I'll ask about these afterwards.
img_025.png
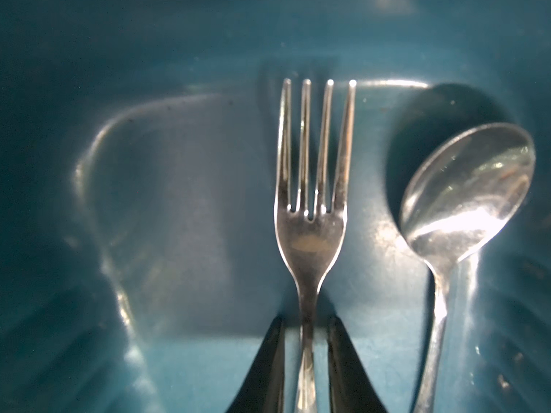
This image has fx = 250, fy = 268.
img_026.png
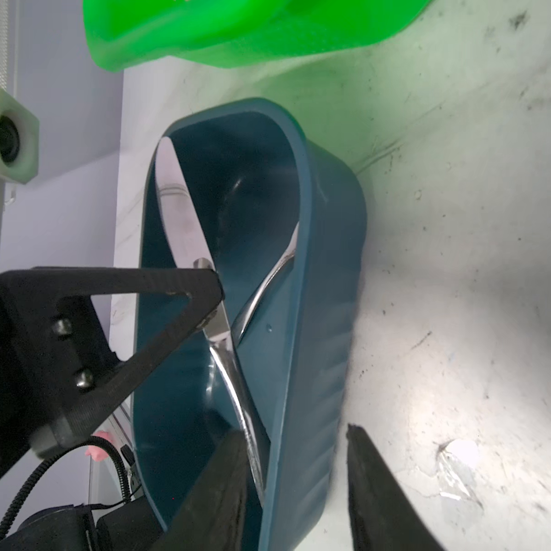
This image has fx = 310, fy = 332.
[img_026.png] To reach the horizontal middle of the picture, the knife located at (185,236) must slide right.
